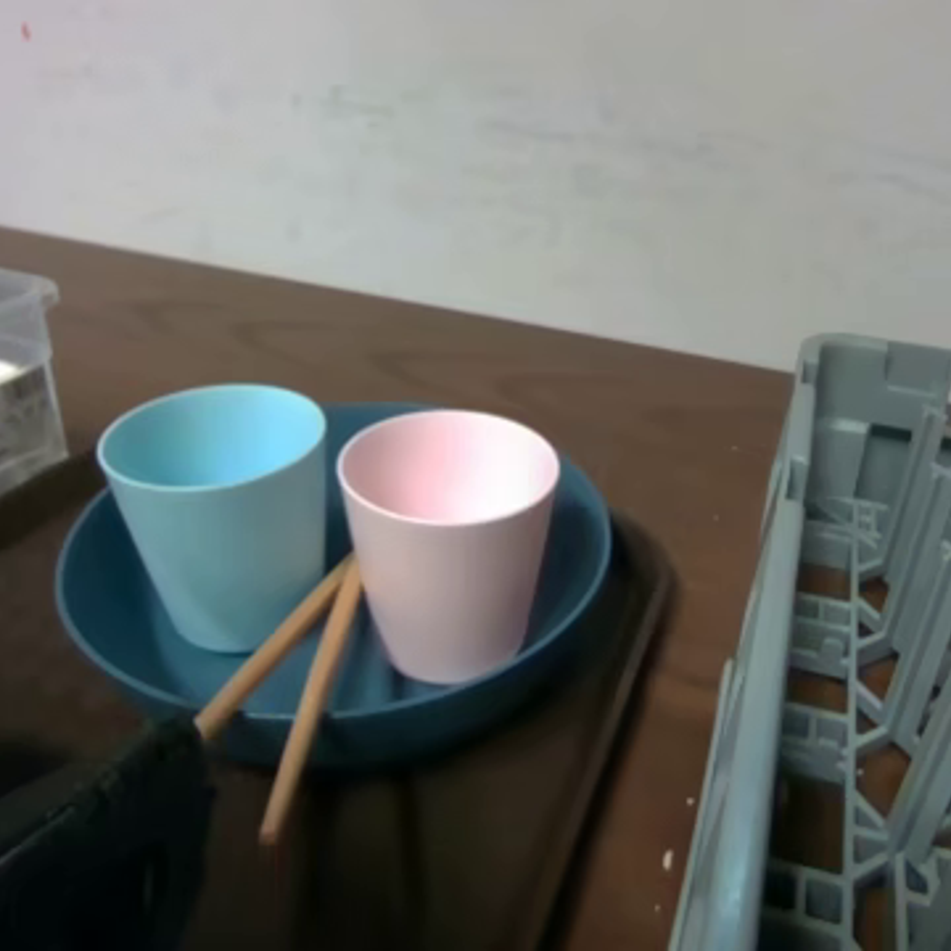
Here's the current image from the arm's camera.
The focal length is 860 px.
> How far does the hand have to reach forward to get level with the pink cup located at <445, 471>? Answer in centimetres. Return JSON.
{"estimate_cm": 22.4}
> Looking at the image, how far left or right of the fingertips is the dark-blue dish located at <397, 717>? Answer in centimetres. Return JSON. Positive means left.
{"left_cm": 6.5}
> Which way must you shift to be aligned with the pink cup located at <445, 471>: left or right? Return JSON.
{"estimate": "left"}
